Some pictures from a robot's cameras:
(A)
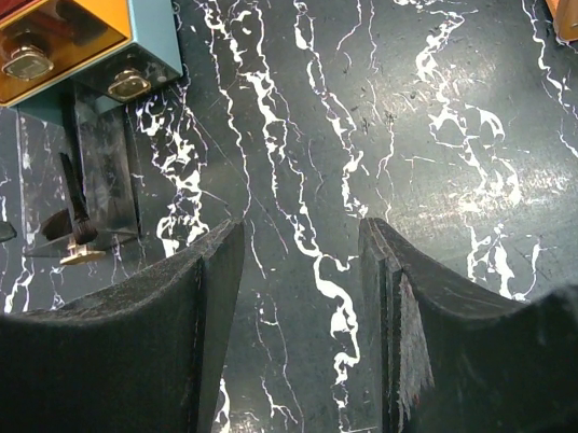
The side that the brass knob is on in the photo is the left.
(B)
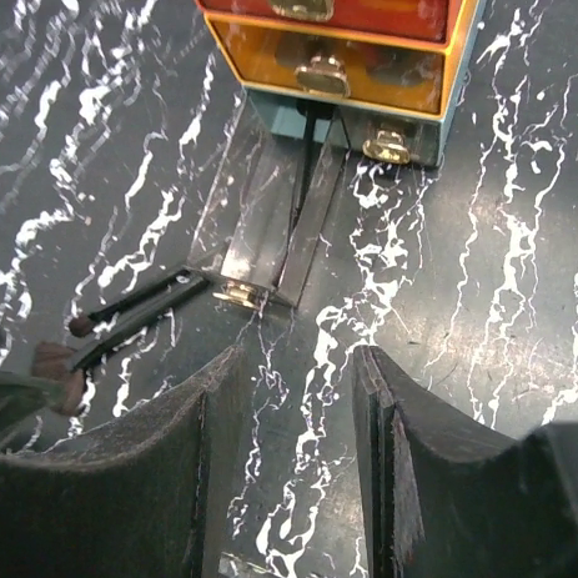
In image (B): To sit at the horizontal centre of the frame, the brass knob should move left.
